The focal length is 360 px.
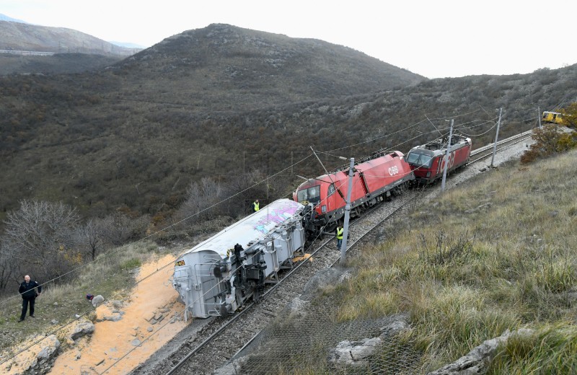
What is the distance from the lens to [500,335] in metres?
5.07

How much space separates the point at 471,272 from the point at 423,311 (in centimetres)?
246

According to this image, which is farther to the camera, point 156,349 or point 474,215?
point 474,215

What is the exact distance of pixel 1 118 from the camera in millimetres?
48750

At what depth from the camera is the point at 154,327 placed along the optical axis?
12.7 m

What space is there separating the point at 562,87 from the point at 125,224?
155ft

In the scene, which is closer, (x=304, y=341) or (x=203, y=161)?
(x=304, y=341)

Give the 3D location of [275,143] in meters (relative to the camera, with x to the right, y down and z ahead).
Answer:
(-1.52, -5.32, 43.03)

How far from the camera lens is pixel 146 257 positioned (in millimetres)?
17641

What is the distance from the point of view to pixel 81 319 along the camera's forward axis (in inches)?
481

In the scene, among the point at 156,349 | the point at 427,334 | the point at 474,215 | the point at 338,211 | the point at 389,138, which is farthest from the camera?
the point at 389,138

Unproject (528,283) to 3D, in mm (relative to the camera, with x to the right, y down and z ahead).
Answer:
(4346, 1732, 6496)

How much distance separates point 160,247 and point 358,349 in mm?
15221

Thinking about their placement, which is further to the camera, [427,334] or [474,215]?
[474,215]

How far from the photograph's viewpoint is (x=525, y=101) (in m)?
41.3

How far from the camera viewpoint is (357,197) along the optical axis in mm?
18984

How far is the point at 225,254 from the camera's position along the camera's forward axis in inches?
464

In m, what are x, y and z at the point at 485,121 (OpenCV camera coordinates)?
(20.73, -6.96, 37.81)

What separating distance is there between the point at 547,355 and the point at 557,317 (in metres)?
1.66

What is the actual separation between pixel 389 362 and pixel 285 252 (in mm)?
9565

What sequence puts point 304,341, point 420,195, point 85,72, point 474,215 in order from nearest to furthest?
point 304,341
point 474,215
point 420,195
point 85,72

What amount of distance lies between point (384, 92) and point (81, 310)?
49209mm

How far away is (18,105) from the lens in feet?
174
